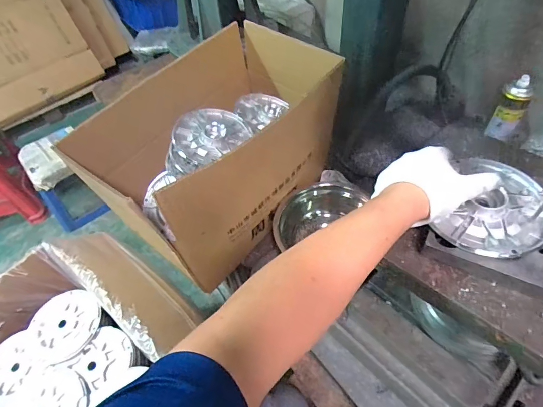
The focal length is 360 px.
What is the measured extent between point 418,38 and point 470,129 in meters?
0.38

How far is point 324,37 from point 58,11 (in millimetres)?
1329

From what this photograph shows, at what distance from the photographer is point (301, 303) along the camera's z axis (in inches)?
11.88

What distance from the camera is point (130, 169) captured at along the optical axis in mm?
776

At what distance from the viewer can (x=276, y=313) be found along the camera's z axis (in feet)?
0.96

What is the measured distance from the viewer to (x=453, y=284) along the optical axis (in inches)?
14.89

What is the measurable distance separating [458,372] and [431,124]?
2.330 ft

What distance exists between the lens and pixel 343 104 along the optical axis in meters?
0.84

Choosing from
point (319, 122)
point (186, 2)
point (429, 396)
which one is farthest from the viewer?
point (186, 2)

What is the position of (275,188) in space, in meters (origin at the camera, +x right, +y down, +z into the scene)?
(0.008, -0.031, 0.716)

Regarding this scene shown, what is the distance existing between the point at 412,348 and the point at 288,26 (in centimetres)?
131.2

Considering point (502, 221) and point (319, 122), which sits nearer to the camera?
point (502, 221)

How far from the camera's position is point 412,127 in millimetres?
1011

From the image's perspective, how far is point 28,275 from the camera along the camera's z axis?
70.1 centimetres

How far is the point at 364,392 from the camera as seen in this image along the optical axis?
60.4cm

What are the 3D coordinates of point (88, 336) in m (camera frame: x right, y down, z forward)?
(-0.336, 0.245, 0.655)

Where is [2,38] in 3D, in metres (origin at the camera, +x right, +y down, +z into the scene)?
(-1.324, -0.812, 1.754)

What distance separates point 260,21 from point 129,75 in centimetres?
67.0

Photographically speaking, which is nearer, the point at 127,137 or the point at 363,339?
the point at 363,339

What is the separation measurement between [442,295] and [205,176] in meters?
0.35

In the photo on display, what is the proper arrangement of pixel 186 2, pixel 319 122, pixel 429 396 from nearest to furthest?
pixel 429 396, pixel 319 122, pixel 186 2

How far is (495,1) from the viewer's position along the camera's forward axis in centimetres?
104.3

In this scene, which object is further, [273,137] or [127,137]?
[127,137]
